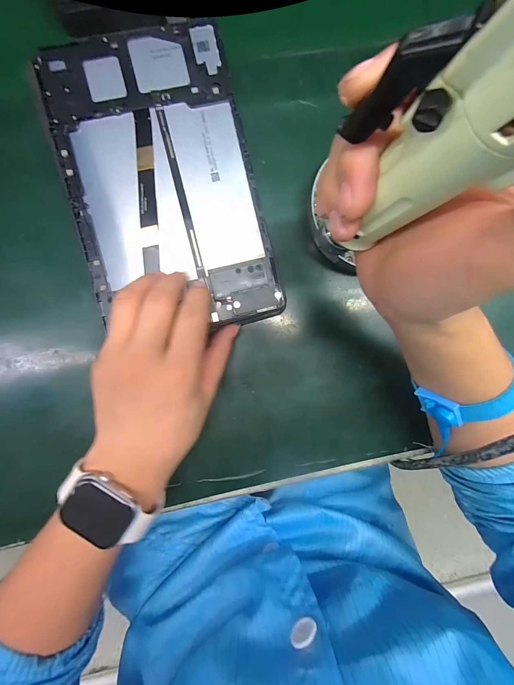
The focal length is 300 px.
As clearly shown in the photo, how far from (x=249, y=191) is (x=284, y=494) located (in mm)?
328

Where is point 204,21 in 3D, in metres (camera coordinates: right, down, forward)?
(-0.043, -0.262, 0.243)

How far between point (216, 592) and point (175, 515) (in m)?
0.096

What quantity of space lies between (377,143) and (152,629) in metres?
0.405

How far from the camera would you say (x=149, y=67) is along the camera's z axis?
0.785ft

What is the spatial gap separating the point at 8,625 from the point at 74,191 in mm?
316

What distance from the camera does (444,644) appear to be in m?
0.185

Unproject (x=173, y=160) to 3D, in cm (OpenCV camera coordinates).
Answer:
(-6.8, -14.9, 24.5)

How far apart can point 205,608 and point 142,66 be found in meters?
0.463

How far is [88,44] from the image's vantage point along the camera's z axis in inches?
9.21

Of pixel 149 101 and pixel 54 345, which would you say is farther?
pixel 54 345

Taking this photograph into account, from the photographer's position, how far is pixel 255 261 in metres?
0.252

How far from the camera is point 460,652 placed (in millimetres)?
182

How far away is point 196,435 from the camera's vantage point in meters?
0.229

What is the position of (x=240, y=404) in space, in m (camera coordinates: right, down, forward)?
(-0.016, 0.059, 0.283)

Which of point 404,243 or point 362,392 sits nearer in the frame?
point 404,243

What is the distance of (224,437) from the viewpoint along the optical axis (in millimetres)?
284

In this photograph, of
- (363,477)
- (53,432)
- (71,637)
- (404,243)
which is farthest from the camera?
(363,477)

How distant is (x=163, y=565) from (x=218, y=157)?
400mm

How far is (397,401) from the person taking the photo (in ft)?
0.943

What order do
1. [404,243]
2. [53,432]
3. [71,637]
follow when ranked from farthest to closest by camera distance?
[53,432] → [71,637] → [404,243]

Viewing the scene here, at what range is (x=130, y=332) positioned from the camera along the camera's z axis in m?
0.194
